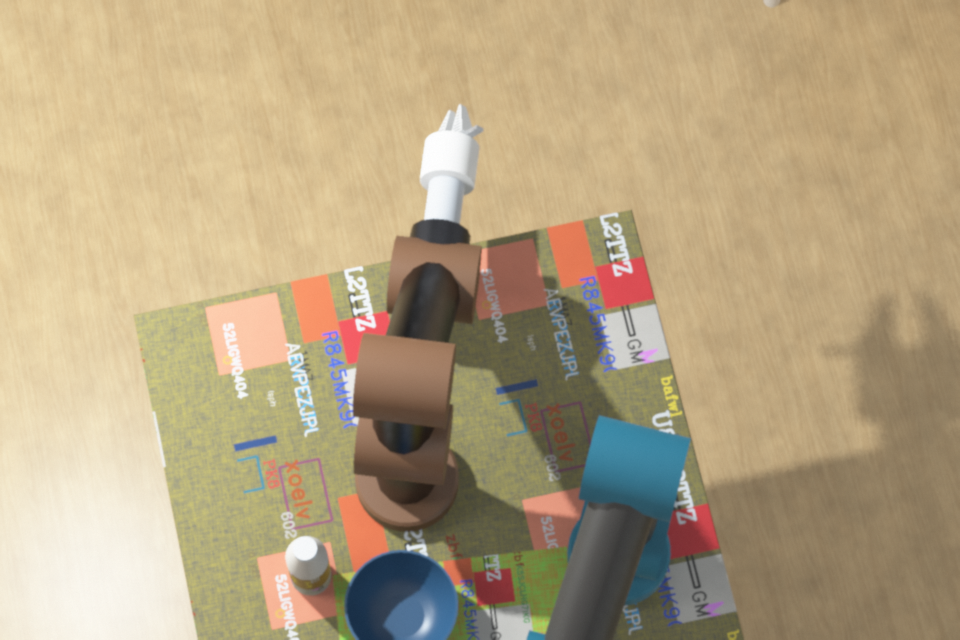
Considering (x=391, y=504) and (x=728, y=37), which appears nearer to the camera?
(x=391, y=504)

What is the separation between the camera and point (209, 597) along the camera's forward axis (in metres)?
3.740

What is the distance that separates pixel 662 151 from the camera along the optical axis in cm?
476.8

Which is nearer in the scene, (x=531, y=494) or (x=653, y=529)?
(x=653, y=529)

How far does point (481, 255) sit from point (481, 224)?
946 mm

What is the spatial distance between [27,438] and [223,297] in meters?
0.848

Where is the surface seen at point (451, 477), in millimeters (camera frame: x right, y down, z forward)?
(-37, 206, 3758)

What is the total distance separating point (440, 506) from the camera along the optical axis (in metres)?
3.745

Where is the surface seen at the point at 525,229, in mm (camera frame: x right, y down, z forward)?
(75, -149, 4722)

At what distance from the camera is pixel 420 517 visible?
374.0 cm

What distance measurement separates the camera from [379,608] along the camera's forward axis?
373.1cm

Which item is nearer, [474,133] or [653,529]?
[653,529]

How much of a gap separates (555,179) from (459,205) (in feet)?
3.189

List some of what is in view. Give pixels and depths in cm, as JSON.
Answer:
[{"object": "bottle", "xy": [308, 565], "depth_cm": 363.4}]

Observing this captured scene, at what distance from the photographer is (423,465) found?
356.1 centimetres

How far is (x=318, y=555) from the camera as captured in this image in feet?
11.935

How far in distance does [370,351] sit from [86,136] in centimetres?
147.4

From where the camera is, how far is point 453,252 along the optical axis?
3.721 meters
